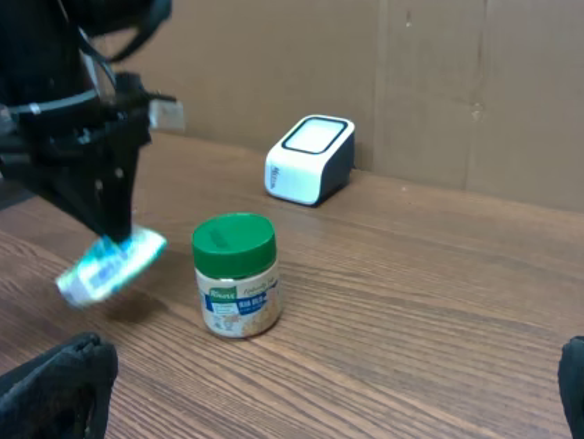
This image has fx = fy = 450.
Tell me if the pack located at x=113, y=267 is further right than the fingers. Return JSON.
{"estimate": false}
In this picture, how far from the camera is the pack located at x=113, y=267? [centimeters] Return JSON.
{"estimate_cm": 35.5}
